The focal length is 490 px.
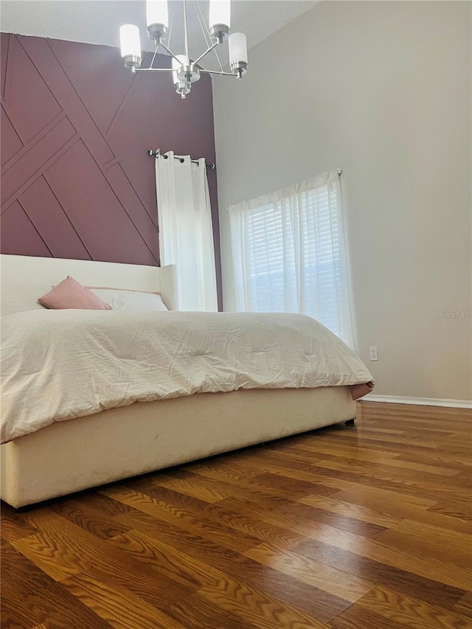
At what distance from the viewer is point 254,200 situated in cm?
452

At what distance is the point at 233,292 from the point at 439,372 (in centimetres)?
214

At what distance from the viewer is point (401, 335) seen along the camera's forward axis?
11.4ft

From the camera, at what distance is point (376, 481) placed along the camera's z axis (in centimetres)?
165

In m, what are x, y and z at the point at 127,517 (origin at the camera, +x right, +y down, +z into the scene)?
(-0.32, 0.59, 1.44)

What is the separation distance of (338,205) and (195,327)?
218 centimetres

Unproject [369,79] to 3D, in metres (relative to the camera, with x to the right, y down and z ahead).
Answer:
(0.99, -1.73, 3.63)

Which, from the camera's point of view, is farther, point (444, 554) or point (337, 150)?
point (337, 150)

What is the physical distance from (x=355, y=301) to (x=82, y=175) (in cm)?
242

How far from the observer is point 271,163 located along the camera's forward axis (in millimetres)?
4387

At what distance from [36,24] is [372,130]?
266 cm

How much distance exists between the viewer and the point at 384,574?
3.37ft

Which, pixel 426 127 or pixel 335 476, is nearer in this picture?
pixel 335 476

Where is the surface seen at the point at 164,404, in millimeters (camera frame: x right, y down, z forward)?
(-276, 345, 1888)

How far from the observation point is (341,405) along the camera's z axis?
2.62 meters

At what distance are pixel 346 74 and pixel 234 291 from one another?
2.08m

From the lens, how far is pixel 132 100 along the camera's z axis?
14.4 feet

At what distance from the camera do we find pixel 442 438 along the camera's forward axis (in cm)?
224

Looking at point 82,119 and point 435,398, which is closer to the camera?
point 435,398

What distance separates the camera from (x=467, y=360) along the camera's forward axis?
310 cm

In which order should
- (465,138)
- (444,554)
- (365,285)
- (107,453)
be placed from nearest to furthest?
(444,554) < (107,453) < (465,138) < (365,285)

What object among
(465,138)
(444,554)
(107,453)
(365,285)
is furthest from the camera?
(365,285)

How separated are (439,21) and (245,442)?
9.77 ft
